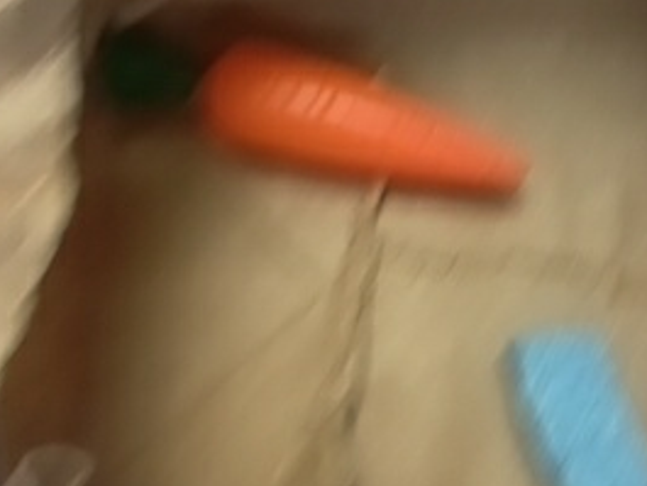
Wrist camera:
At what distance from the camera does the point at (28,54) appear? Give it in cm.
16.0cm
What depth does the camera see the point at (460,194) at? Give it in cm.
25.3cm
distance from camera to the point at (596,218)? Give it in cm.
24.6cm
Estimate how far from the lens the point at (333,423) is. Give it in cm.
24.0cm
camera to the point at (509,289) distance pls
Give it in cm.
24.5cm
